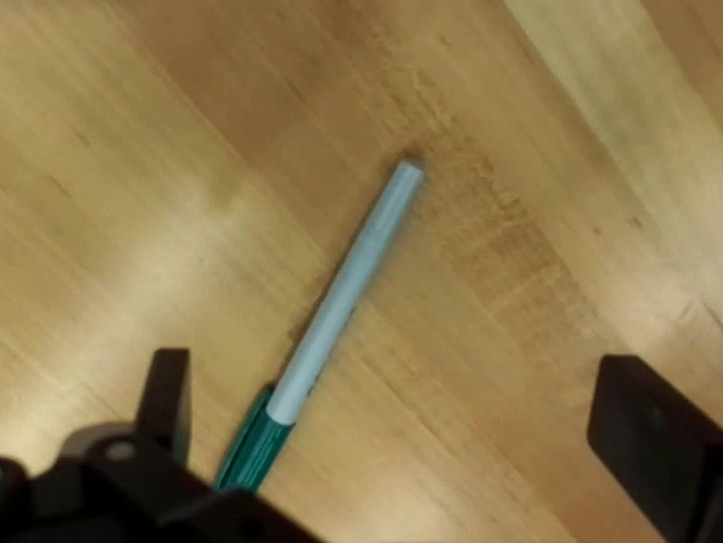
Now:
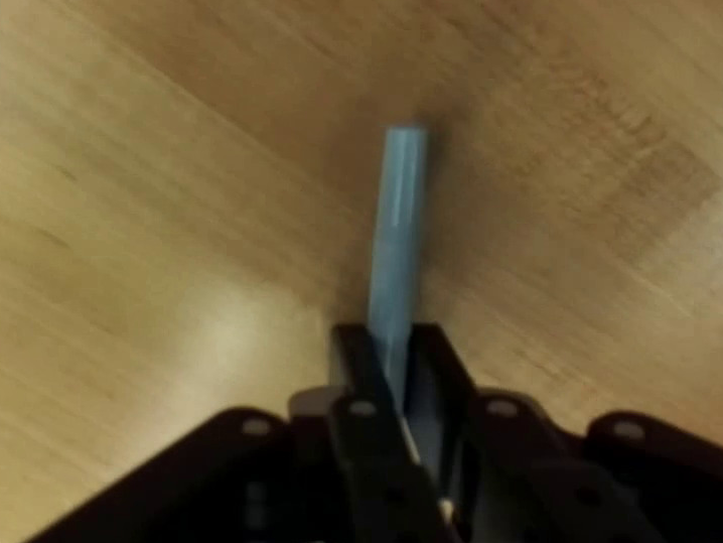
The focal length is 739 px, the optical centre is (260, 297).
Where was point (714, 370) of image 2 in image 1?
[527, 393]
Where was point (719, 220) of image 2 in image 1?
[550, 284]
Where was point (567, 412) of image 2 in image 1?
[417, 404]
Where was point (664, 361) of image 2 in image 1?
[493, 378]
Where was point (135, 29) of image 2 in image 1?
[162, 45]
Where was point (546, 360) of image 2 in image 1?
[410, 360]
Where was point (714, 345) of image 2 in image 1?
[530, 374]
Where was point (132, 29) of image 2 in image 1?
[160, 44]
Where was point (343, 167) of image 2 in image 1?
[294, 184]
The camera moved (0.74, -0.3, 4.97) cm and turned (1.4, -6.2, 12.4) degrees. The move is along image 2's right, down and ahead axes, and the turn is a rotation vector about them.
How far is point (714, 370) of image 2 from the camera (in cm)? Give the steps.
Match in image 1: (527, 393)
Lens distortion: small
Without the rotation = (527, 393) rotated by (-1.4, 6.2, -12.4) degrees = (639, 345)
Disparity in x = 639 − 714 = -75 px
Pixels from centre = 639 − 260 = 379 px
Depth = (focal length × move right − pixels from centre × move ahead) / disparity = (739 × 0.74 − 379 × 4.97) / (-75) = (546.86 − 1883.63) / (-75) = -1336.77 / (-75) = 17.8 cm
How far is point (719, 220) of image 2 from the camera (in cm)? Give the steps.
Match in image 1: (550, 284)
Lens distortion: small
Without the rotation = (550, 284) rotated by (-1.4, 6.2, -12.4) degrees = (637, 228)
Disparity in x = 637 − 719 = -82 px
Pixels from centre = 637 − 260 = 377 px
Depth = (focal length × move right − pixels from centre × move ahead) / disparity = (739 × 0.74 − 377 × 4.97) / (-82) = (546.86 − 1873.69) / (-82) = -1326.83 / (-82) = 16.2 cm
